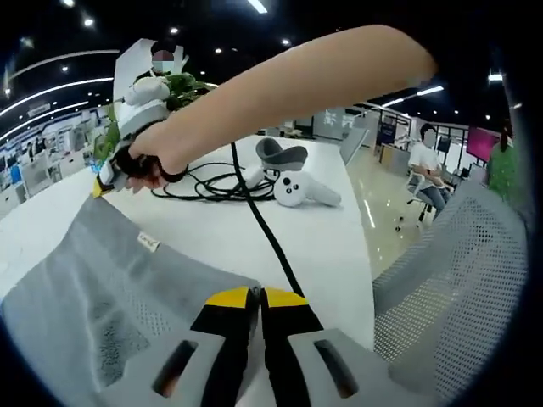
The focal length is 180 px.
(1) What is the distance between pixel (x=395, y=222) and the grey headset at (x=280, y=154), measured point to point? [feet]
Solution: 7.5ft.
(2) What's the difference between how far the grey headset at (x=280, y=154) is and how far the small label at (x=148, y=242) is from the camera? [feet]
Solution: 0.9ft.
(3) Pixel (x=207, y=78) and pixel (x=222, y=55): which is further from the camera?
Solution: Pixel (x=207, y=78).
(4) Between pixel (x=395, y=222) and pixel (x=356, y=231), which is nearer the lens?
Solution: Pixel (x=356, y=231).
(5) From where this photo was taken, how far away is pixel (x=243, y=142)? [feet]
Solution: 3.3ft.
